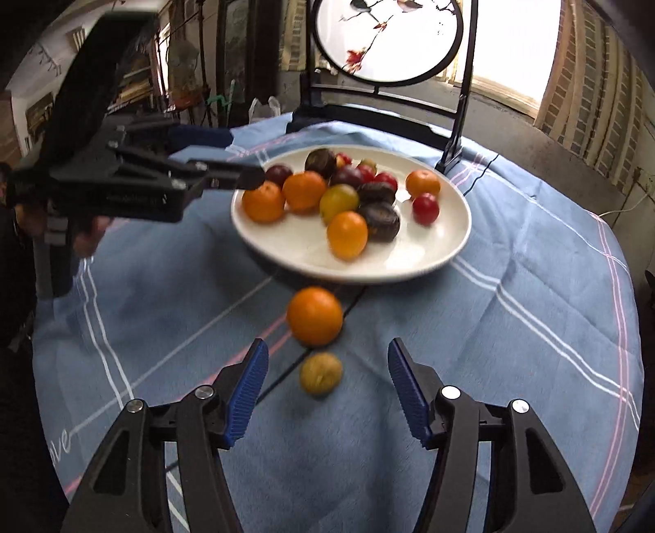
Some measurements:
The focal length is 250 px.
Between the spot at pixel [454, 356] and the spot at pixel [297, 151], the one that lies farther from the camera is the spot at pixel [297, 151].
The distance from the camera to the spot at pixel [220, 135] is 17.7 cm.
Given the spot at pixel [423, 137] and the spot at pixel [337, 249], the farther one from the lens is the spot at pixel [423, 137].
The distance between the lens and the spot at pixel [319, 495] is 10.6 cm.
The camera sees the spot at pixel [388, 267] at a depth of 21.3 cm.
A straight line from the spot at pixel [423, 137] to the spot at pixel [337, 249] would be 33.5 cm long.
